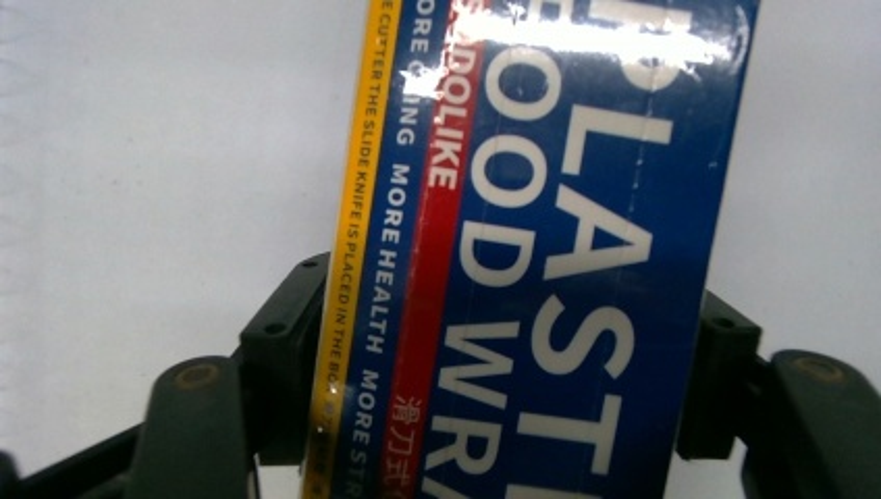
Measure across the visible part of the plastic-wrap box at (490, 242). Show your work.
Real span ≈ 4.5 cm
Edge pixels: (340, 220), (705, 274)
Span in pixels = √((705 − 340)² + (274 − 220)²) = 369 px
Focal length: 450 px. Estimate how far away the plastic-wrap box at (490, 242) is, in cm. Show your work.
Distance from the camera = focal length × real span / span in pixels = 450 × 4.5 / 369 = 5.5 cm
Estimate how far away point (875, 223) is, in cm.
11.4
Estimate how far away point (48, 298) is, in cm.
12.0
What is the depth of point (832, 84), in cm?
11.1
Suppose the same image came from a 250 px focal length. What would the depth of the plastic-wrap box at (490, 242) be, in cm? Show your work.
Distance from the camera = focal length × real span / span in pixels = 250 × 4.5 / 369 = 3.0 cm
